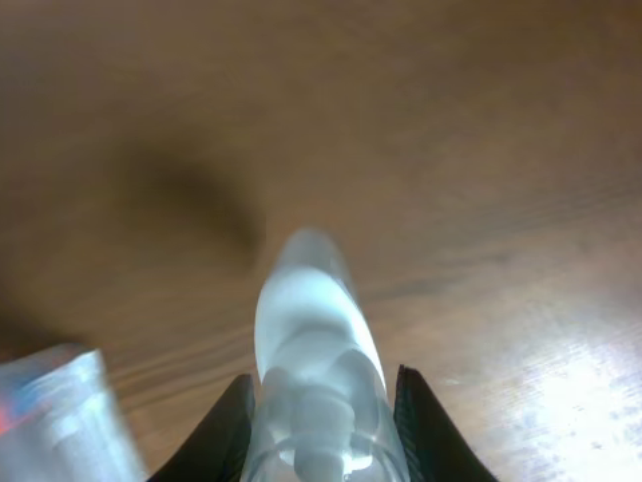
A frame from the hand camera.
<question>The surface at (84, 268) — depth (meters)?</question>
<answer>The depth is 0.275 meters.</answer>
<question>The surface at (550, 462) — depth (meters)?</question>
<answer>The depth is 0.281 meters.</answer>
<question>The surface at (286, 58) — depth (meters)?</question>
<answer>The depth is 0.273 meters.</answer>
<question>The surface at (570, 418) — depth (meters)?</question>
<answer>The depth is 0.280 meters.</answer>
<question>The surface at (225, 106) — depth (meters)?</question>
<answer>The depth is 0.274 meters.</answer>
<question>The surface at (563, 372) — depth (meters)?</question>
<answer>The depth is 0.279 meters.</answer>
